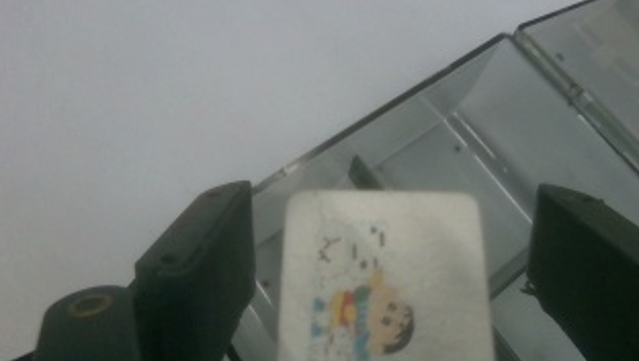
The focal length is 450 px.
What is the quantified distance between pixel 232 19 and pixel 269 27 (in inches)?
0.64

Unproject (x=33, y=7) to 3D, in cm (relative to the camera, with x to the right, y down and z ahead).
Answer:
(-11.7, -7.1, 19.1)

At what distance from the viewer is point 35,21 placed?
188 millimetres

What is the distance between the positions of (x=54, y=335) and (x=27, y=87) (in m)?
0.152

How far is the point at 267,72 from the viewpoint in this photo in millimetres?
188

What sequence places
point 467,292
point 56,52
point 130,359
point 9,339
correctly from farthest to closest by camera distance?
point 56,52 > point 9,339 > point 467,292 > point 130,359

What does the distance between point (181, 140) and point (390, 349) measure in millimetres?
120

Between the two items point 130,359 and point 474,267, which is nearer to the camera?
point 130,359

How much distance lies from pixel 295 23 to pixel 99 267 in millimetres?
125

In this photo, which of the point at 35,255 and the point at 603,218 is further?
the point at 35,255

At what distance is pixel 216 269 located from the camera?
0.246 feet

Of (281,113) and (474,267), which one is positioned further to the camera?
(281,113)

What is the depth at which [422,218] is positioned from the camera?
9.7 cm

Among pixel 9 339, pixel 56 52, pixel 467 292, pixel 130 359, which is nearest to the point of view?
pixel 130 359

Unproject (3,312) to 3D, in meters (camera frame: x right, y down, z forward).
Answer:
(-0.102, 0.043, 0.151)

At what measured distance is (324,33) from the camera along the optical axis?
197 millimetres

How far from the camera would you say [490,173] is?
0.176 m

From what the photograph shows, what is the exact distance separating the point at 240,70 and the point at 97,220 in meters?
0.079

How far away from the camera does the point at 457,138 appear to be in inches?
7.12

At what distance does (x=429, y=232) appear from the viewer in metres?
0.095

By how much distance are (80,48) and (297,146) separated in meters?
0.097

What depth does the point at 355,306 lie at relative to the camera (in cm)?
9.1

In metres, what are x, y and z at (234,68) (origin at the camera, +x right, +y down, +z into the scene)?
(-0.035, -0.046, 0.188)
